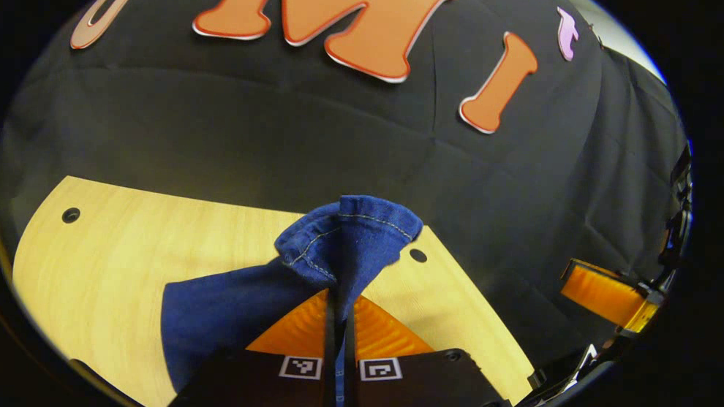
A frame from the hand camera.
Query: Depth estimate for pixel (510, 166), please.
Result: 52.9 centimetres from the camera.
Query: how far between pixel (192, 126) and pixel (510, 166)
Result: I'd say 72.4 centimetres.
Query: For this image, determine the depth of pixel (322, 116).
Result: Looks like 35.7 centimetres.
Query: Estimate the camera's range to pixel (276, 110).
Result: Close to 32.7 centimetres.
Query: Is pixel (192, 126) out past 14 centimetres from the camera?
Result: yes
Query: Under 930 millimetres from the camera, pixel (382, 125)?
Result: yes
